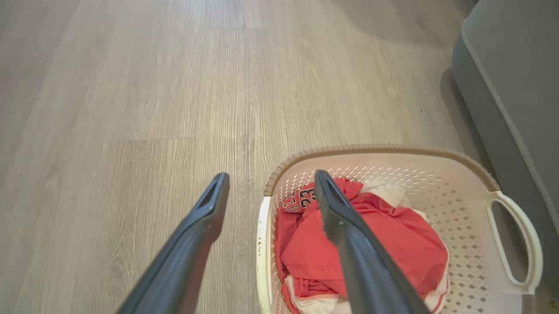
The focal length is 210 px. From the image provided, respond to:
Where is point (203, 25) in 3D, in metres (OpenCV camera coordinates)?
(-0.195, -0.326, 0.556)

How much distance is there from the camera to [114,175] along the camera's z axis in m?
0.394

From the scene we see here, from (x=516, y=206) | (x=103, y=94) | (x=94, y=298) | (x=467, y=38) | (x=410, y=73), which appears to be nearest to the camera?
(x=516, y=206)

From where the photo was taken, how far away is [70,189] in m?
0.381

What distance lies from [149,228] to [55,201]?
194mm

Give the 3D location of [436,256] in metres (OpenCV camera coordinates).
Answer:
(0.222, 0.150, 0.290)

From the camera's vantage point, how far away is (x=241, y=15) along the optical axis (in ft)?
1.893

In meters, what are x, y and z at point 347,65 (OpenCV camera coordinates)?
(0.168, -0.204, 0.518)

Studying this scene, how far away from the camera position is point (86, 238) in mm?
348

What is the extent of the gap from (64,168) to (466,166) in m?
0.668

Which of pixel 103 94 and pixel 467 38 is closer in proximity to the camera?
pixel 467 38

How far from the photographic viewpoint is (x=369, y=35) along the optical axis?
563 mm

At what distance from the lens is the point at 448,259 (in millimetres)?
290

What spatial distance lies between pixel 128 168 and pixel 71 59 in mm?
355

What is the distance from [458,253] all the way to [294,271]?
23.5 cm

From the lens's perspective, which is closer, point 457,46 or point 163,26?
point 457,46

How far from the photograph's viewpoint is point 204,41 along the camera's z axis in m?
0.535

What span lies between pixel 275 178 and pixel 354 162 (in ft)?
0.372

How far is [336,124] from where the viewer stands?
45.2 centimetres

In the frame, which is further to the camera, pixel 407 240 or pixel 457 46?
pixel 457 46

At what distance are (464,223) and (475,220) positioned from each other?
1.6 centimetres

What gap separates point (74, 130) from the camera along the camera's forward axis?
0.429 metres

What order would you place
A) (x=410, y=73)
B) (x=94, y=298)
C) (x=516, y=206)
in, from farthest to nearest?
(x=410, y=73)
(x=94, y=298)
(x=516, y=206)
